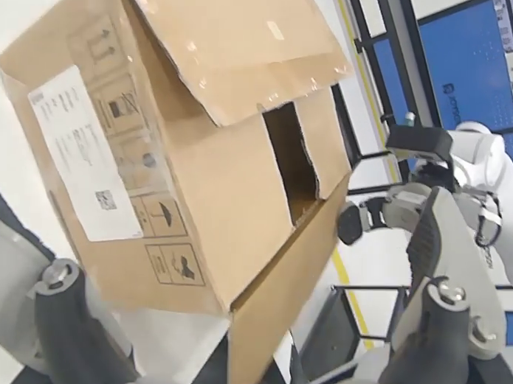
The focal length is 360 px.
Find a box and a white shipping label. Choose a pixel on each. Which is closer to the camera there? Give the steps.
Box: pixel (171, 99), depth ~ 21.8 cm
White shipping label: pixel (63, 107), depth ~ 25.0 cm
Compare the depths: 21.8 < 25.0
Answer: box
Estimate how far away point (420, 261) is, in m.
0.110
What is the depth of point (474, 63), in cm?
267.8
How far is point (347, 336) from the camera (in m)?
1.945
